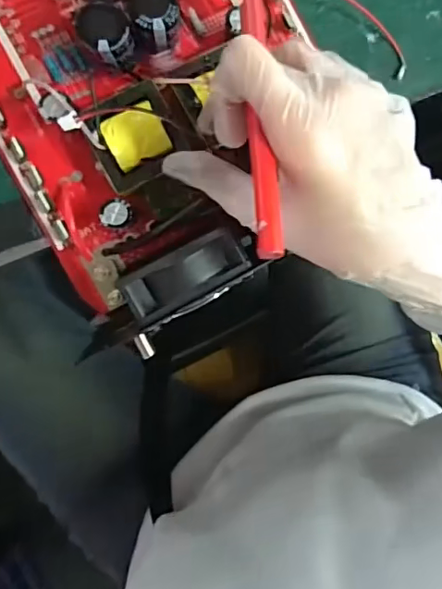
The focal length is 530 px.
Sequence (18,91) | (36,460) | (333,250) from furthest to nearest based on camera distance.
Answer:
(36,460) > (18,91) > (333,250)

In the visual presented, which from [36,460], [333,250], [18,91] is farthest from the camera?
[36,460]

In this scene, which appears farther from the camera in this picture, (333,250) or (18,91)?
(18,91)

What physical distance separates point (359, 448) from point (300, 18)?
256 millimetres

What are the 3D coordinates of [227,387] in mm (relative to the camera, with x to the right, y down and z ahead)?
(11, 94, 582)

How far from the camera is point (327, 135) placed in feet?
0.601

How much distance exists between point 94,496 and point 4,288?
197 mm

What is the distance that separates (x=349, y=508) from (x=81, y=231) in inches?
7.77

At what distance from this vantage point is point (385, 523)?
24.3 centimetres

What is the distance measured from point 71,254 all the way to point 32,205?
3.4 centimetres

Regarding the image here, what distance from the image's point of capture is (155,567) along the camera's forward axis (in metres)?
0.303

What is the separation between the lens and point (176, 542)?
31.3cm

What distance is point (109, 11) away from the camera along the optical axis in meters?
0.249

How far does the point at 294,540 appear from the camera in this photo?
0.260 m

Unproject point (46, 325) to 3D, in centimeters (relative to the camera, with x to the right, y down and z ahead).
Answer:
(-15.3, 2.4, 51.8)

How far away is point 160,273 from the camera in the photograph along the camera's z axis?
0.256 m

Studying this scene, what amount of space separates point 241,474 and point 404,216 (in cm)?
20.7

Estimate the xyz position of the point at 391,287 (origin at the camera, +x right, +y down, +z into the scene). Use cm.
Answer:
(7.3, -0.4, 21.9)

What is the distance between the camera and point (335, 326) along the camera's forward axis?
1.661ft

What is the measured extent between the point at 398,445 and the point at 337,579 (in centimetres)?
9.9

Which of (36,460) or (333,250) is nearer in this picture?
(333,250)

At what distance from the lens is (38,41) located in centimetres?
28.8

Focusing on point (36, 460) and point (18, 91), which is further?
point (36, 460)
